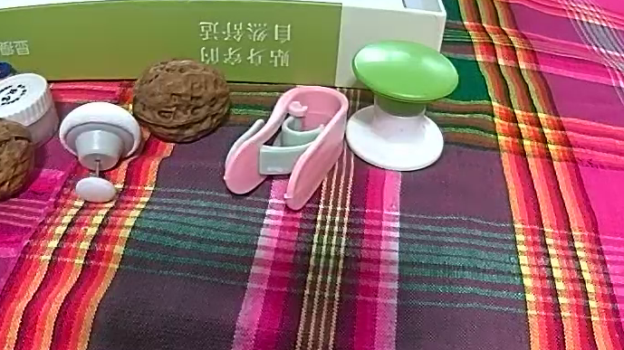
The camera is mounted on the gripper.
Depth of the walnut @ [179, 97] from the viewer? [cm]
Approximately 16.8 cm.
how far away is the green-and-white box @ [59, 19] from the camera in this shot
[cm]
Approximately 19.0 cm.
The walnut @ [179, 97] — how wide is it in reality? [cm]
Approximately 3.1 cm.
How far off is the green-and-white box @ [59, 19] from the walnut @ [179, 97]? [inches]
Approximately 2.7 in.
